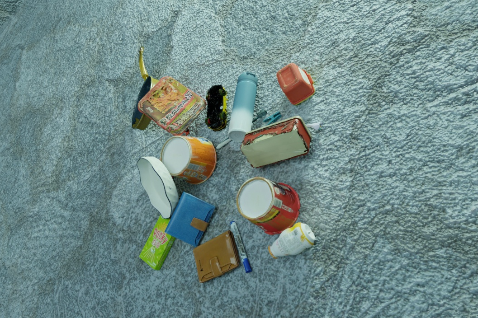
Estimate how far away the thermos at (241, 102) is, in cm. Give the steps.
Opposite edges: (249, 73), (237, 142)
Actual size across the view ≈ 20.5 cm
Size in pixels = √((249 - 237)² + (142 - 73)²) = 70 px
Focal length ≈ 410 px
Distance from the camera = focal length × actual size / size in pixels = 410 × 20.5 / 70 = 120.1 cm
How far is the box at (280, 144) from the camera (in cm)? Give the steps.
Opposite edges: (243, 154), (309, 132)
Actual size across the view ≈ 18.1 cm
Size in pixels = √((309 - 243)² + (154 - 132)²) = 70 px
Distance from the camera = focal length × actual size / size in pixels = 410 × 18.1 / 70 = 106.0 cm
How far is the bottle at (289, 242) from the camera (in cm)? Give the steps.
Opposite edges: (270, 254), (311, 230)
Actual size across the view ≈ 11.4 cm
Size in pixels = √((311 - 270)² + (254 - 230)²) = 48 px
Distance from the camera = focal length × actual size / size in pixels = 410 × 11.4 / 48 = 97.4 cm
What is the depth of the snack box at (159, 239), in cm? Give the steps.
Opposite edges: (169, 219), (146, 263)
Actual size across the view ≈ 15.5 cm
Size in pixels = √((169 - 146)² + (263 - 219)²) = 50 px
Distance from the camera = focal length × actual size / size in pixels = 410 × 15.5 / 50 = 127.1 cm
